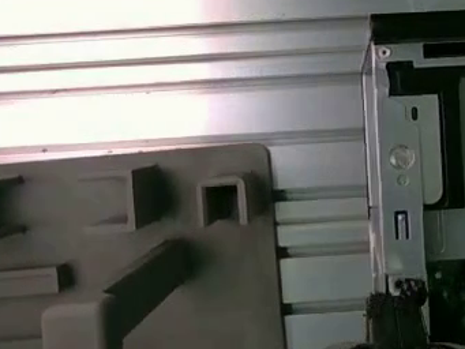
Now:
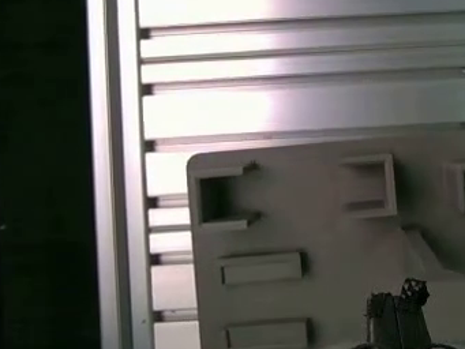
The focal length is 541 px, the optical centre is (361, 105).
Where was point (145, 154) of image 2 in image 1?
out of view
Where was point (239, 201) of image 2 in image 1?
[4, 215]
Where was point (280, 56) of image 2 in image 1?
[58, 69]
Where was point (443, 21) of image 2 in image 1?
[217, 33]
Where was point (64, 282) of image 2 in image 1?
out of view
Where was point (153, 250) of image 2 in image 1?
out of view
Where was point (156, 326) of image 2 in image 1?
out of view
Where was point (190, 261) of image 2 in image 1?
out of view
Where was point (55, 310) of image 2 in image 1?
out of view
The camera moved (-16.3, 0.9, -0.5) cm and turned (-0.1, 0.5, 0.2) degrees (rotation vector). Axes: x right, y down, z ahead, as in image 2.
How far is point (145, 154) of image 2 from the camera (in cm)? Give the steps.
In image 1: out of view, so can't triangulate
Depth by eye ≈ 37.8 cm
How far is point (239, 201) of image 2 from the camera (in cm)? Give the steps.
In image 1: (4, 215)
Lens distortion: too large to triangulate
Depth by eye ≈ 37.0 cm
